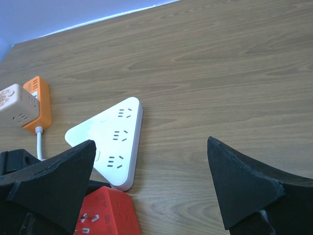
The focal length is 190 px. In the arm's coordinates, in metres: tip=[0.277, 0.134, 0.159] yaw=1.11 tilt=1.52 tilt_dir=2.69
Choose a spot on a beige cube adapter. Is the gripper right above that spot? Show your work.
Beige cube adapter: at (17, 105)
Going straight down, the gripper lands at: (189, 192)
Error right in the picture ~ -0.280 m
Error up in the picture ~ 0.158 m
Picture right, in the arm's axes = (cos(yaw), sin(yaw)) = (cos(1.11), sin(1.11)) = (0.445, 0.896)
Picture up, in the arm's axes = (-sin(yaw), cos(yaw)) = (-0.896, 0.445)
Move = error right * picture right + error up * picture up = -0.280 * (0.445, 0.896) + 0.158 * (-0.896, 0.445) = (-0.266, -0.181) m
Goal = tip + move = (0.277, 0.134) + (-0.266, -0.181) = (0.011, -0.047) m
Length of the move = sqrt((-0.266)**2 + (-0.181)**2) = 0.322 m
Lined up (within 0.02 m)? 0.322 >= 0.02, so no
